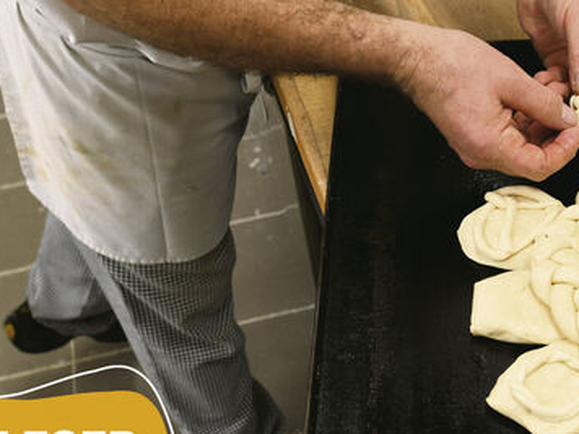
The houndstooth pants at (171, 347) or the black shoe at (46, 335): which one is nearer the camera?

the houndstooth pants

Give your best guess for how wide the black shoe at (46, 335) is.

about 9.2 cm

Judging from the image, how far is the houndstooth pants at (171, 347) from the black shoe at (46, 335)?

about 59.0 cm

